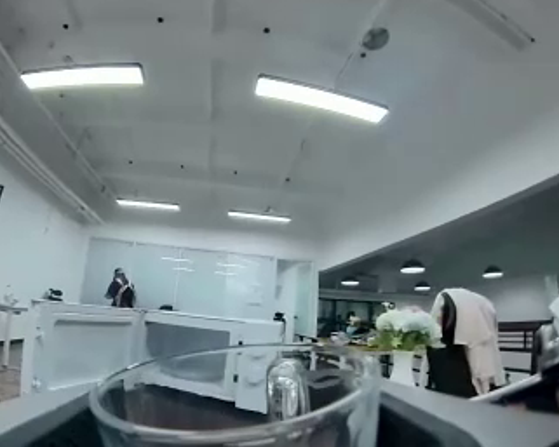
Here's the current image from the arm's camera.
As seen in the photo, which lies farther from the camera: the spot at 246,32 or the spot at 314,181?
The spot at 314,181.
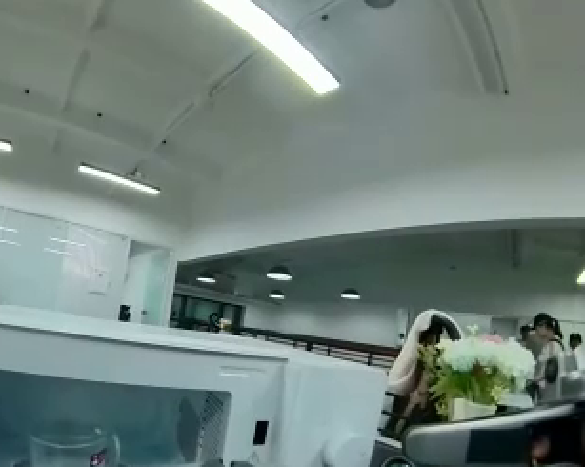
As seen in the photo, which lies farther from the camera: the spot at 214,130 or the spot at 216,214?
The spot at 216,214.
